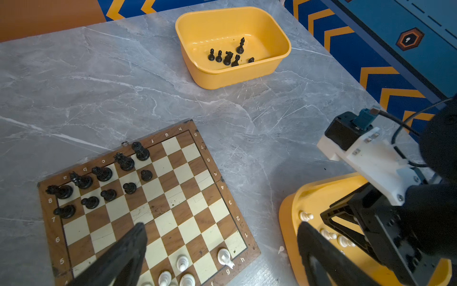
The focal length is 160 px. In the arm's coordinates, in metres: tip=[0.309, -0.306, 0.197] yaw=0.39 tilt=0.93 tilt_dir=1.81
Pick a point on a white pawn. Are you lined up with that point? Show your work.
White pawn: at (222, 254)
Spot straight below the gripper: (200, 227)
Error right in the picture ≈ 0.032 m
Error up in the picture ≈ -0.033 m
Picture right, in the arm's axes = (cos(yaw), sin(yaw)) = (cos(0.39), sin(0.39)) = (0.925, 0.380)
Picture up, in the arm's axes = (-sin(yaw), cos(yaw)) = (-0.380, 0.925)
Move = error right × picture right + error up × picture up = 0.032 × (0.925, 0.380) + (-0.033) × (-0.380, 0.925) = (0.042, -0.018) m
Goal = tip + move = (0.309, -0.306) + (0.042, -0.018) = (0.351, -0.324) m
Length of the move = √(0.042² + (-0.018)²) = 0.046 m
Lined up (within 0.02 m)? 0.046 ≥ 0.02, so no
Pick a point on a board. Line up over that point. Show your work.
Board: at (184, 206)
Spot straight below the gripper: (200, 227)
Error right in the picture ≈ -0.026 m
Error up in the picture ≈ 0.027 m
Picture right, in the arm's axes = (cos(yaw), sin(yaw)) = (cos(0.39), sin(0.39)) = (0.925, 0.380)
Picture up, in the arm's axes = (-sin(yaw), cos(yaw)) = (-0.380, 0.925)
Move = error right × picture right + error up × picture up = -0.026 × (0.925, 0.380) + 0.027 × (-0.380, 0.925) = (-0.034, 0.015) m
Goal = tip + move = (0.309, -0.306) + (-0.034, 0.015) = (0.275, -0.291) m
Length of the move = √((-0.034)² + 0.015²) = 0.037 m
Already lined up (within 0.02 m)? 0.037 ≥ 0.02, so no
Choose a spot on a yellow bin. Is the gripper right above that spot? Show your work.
Yellow bin: at (211, 29)
Spot straight below the gripper: (200, 227)
Error right in the picture ≈ 0.006 m
Error up in the picture ≈ 0.405 m
Picture right, in the arm's axes = (cos(yaw), sin(yaw)) = (cos(0.39), sin(0.39)) = (0.925, 0.380)
Picture up, in the arm's axes = (-sin(yaw), cos(yaw)) = (-0.380, 0.925)
Move = error right × picture right + error up × picture up = 0.006 × (0.925, 0.380) + 0.405 × (-0.380, 0.925) = (-0.148, 0.377) m
Goal = tip + move = (0.309, -0.306) + (-0.148, 0.377) = (0.161, 0.071) m
Length of the move = √((-0.148)² + 0.377²) = 0.405 m
Lined up (within 0.02 m)? 0.405 ≥ 0.02, so no
